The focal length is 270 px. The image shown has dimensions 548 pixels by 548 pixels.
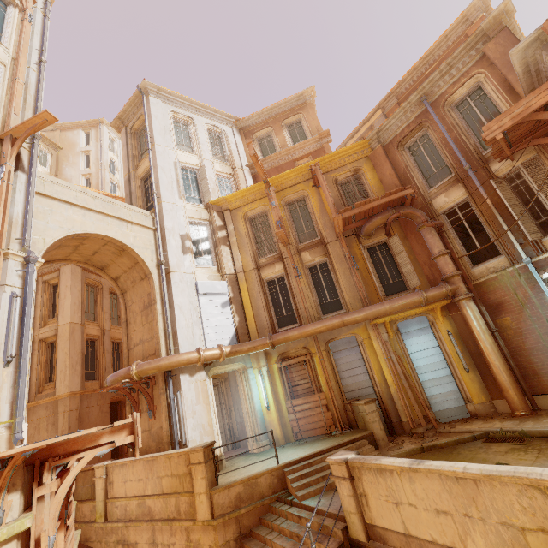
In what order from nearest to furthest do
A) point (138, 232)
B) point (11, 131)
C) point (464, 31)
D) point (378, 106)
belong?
1. point (11, 131)
2. point (138, 232)
3. point (464, 31)
4. point (378, 106)

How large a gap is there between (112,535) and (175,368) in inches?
236

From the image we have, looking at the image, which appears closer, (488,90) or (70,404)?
(488,90)

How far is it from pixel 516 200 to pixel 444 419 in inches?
329

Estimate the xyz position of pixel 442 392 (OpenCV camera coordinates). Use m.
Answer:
(6.50, 4.58, 10.58)

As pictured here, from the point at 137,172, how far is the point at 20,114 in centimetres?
712

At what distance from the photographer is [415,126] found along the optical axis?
40.8ft

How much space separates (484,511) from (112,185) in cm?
4209

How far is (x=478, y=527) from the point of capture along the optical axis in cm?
414

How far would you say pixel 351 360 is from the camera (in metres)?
11.8

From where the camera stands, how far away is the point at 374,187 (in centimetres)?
1357

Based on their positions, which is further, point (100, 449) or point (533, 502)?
point (100, 449)

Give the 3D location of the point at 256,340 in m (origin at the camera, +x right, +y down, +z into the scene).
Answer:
(-0.76, 2.86, 11.83)

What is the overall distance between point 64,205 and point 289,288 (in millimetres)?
9680

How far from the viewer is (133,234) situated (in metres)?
12.0

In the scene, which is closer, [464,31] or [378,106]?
[464,31]

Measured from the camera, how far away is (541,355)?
8.90 m

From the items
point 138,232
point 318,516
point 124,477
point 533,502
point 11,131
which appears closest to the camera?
point 533,502

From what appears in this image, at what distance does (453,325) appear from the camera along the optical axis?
10.9 m

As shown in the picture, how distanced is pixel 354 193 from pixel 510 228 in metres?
6.74

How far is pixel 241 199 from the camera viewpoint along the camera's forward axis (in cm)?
1536

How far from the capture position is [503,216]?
9.82 metres

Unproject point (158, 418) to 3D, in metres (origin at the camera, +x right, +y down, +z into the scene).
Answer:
(-4.32, 5.42, 10.29)
